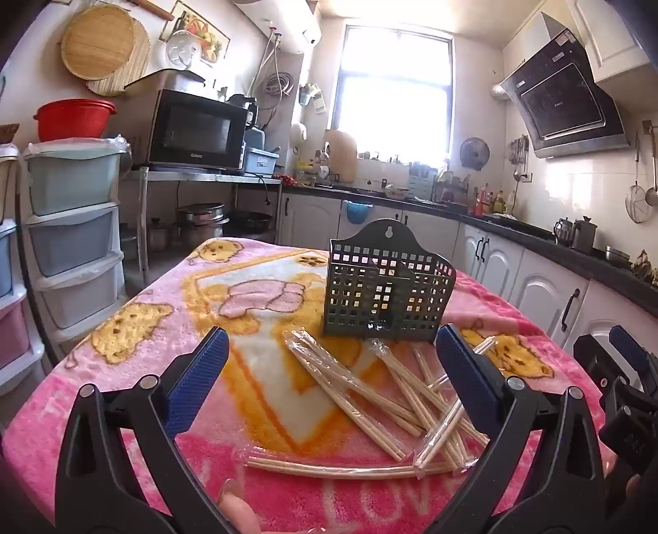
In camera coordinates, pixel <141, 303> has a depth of 12.9 in.
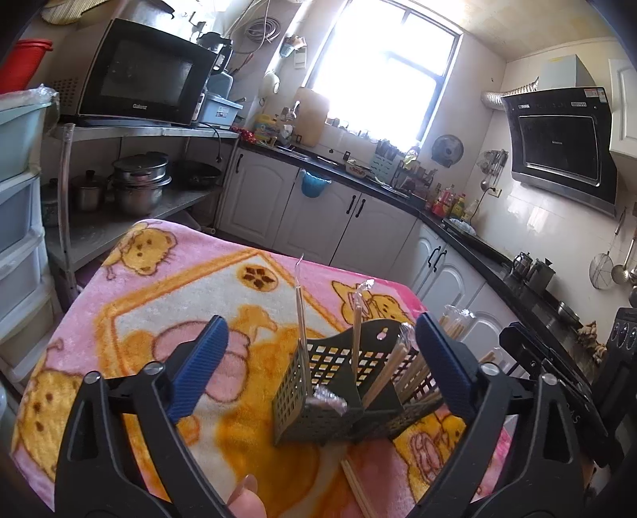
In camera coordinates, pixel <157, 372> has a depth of 2.5 in.
